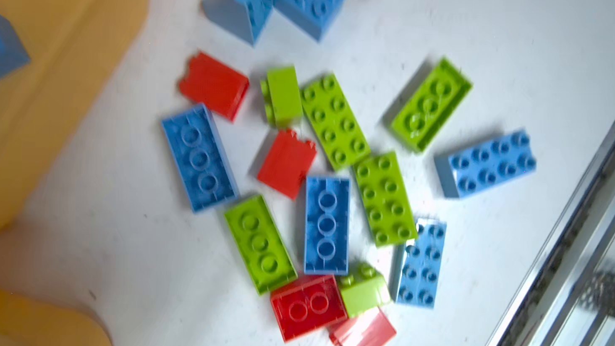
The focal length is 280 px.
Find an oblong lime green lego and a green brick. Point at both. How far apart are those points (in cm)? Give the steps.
Oblong lime green lego: pixel (422, 117), depth ≈ 21.3 cm
Green brick: pixel (249, 218), depth ≈ 21.1 cm
Gap across the image ≈ 14.8 cm
Depth gap = 21.3 - 21.1 = 0.2 cm
Straight-line distance = sqrt(gap across the image^2 + depth gap^2) = sqrt(14.8^2 + 0.2^2) = 14.8 cm
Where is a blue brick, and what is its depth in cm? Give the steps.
Pixel: (190, 129)
Opposite edges: (176, 165), (223, 149)
Span in pixels = sqrt((223 - 176)^2 + (165 - 149)^2) = 50 px
Real span ≈ 3.4 cm
Depth = focal length * real span / span in pixels = 280 * 3.4 / 50 = 19.0 cm
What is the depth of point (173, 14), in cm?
21.3
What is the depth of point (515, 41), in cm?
23.0
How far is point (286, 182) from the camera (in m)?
0.20
